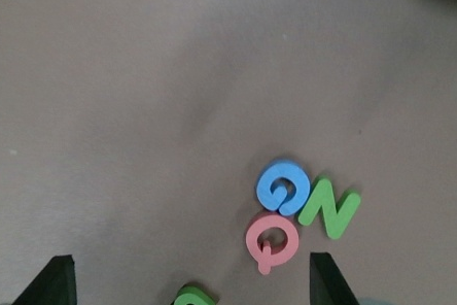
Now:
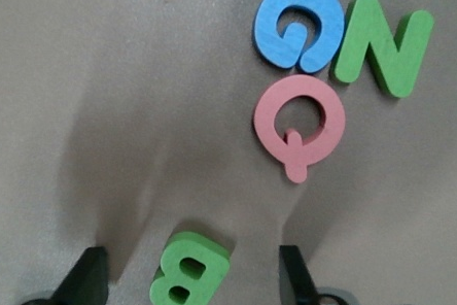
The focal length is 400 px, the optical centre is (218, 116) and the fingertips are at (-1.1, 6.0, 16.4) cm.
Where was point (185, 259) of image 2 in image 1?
[189, 304]
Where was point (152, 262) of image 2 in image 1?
[168, 300]
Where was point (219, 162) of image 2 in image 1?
[220, 252]
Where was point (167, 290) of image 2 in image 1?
out of view
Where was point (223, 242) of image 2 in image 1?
[213, 297]
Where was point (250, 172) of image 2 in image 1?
[238, 262]
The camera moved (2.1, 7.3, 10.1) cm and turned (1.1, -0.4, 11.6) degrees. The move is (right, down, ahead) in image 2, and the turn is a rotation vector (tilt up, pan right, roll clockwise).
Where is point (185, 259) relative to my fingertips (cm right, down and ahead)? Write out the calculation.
In image 1: (189, 304)
Lens distortion: small
Without the rotation = (189, 304) rotated by (-1.1, 0.4, -11.6) degrees = (231, 315)
Shift in y = 315 - 259 = 56 px
Pixels from centre = 315 - 116 = 199 px
Depth = (focal length · move down - pixels from centre · move ahead) / shift = (400 · 7.3 - 199 · 10.1) / 56 = (2920 - 2009.9) / 56 = 910.1 / 56 = 16.3 cm
Right of the camera = (x - centre x) · depth / focal length = (185 - 218) · 16.3 / 400 = -1.3 cm
Down from the camera = (y - centre y) · depth / focal length = (259 - 116) · 16.3 / 400 = 5.8 cm
Offset = (right, down, depth) - fingertips = (-1.3, 5.8, 16.3) - (-1.1, 6.0, 16.4) = (-0.2, -0.2, -0.1) cm
Would the fingertips close on that exact spot? yes
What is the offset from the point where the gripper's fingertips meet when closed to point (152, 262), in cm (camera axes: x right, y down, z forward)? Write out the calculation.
In image 1: (168, 300)
Lens distortion: small
Without the rotation = (168, 300) rotated by (-1.1, 0.4, -11.6) degrees = (209, 315)
Shift in x = 209 - 152 = 57 px
Pixels from centre = 209 - 218 = -9 px
Depth = (focal length · move right - pixels from centre · move ahead) / shift = (400 · 2.1 - (-9) · 10.1) / 57 = (840 - (-90.9)) / 57 = 930.9 / 57 = 16.3 cm
Right of the camera = (x - centre x) · depth / focal length = (152 - 218) · 16.3 / 400 = -2.7 cm
Down from the camera = (y - centre y) · depth / focal length = (262 - 116) · 16.3 / 400 = 5.9 cm
Offset = (right, down, depth) - fingertips = (-2.7, 5.9, 16.3) - (-1.1, 6.0, 16.4) = (-1.6, -0.1, -0.1) cm
Would the fingertips close on that exact spot? yes
